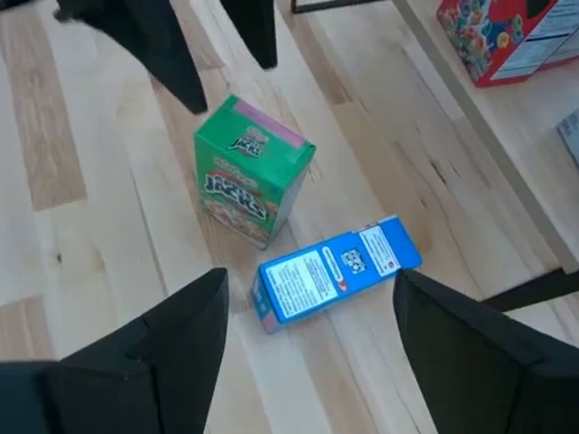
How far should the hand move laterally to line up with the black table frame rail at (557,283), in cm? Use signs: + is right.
16.6

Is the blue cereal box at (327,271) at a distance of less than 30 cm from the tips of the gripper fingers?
Yes

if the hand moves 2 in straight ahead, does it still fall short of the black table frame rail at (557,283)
Yes

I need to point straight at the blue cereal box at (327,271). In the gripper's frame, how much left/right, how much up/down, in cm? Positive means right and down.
(2.6, 7.9)

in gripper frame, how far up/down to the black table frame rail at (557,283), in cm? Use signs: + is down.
6.7

